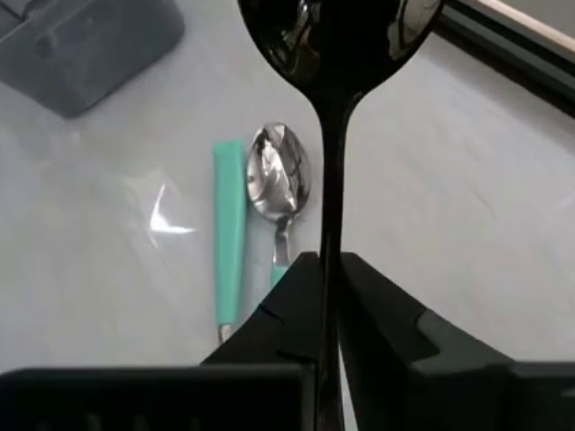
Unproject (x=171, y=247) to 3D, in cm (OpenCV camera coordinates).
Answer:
(-7.0, 1.9, 27.3)

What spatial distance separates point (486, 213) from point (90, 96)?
11.07 inches

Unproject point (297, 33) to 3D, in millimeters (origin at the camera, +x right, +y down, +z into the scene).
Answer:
(2, -36, 88)

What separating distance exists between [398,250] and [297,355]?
178 millimetres

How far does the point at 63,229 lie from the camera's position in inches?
12.05

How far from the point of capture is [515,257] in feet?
0.691

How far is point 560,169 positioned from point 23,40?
314 mm

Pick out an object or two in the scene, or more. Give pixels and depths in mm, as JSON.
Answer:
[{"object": "all-black spoon", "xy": [339, 40], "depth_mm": 87}, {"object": "teal handle", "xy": [227, 232], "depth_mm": 250}]

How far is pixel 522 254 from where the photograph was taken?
0.689 feet

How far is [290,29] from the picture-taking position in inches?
3.46

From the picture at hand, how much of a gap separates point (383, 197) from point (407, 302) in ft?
0.553

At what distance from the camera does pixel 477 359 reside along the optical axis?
6.0cm

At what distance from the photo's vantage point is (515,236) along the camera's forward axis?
0.214 m

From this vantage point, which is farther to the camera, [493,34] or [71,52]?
[71,52]

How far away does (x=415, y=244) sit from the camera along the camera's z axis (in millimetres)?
228

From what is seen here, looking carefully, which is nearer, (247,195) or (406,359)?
(406,359)

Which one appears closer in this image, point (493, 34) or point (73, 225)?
point (493, 34)

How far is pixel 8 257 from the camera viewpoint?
0.311 metres
